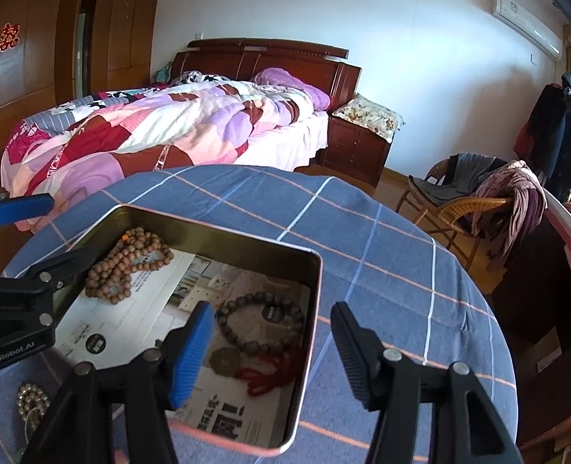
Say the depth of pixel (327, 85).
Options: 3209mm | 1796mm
1796mm
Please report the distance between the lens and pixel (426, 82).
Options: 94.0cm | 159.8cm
159.8cm
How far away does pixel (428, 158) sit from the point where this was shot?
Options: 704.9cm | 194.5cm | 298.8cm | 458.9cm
194.5cm
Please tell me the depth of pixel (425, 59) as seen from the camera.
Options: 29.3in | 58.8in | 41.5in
58.8in
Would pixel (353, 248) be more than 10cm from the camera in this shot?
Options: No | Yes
Yes
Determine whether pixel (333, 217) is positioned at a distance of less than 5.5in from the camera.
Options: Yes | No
No
